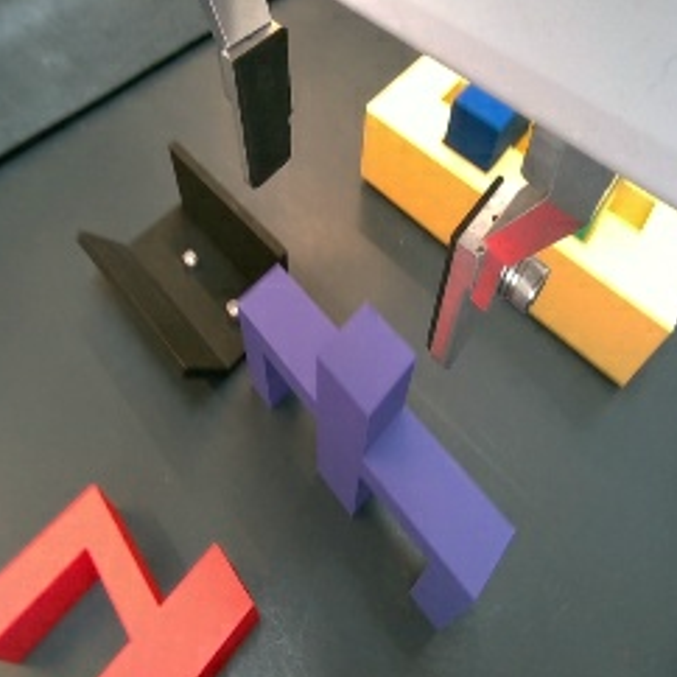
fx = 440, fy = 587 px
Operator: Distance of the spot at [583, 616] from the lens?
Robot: Estimated at 0.239 m.
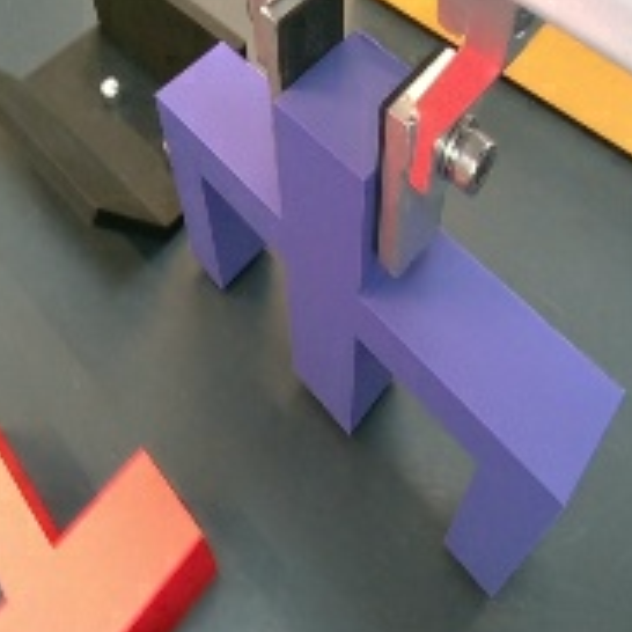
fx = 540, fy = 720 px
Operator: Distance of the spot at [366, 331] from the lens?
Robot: Estimated at 0.154 m.
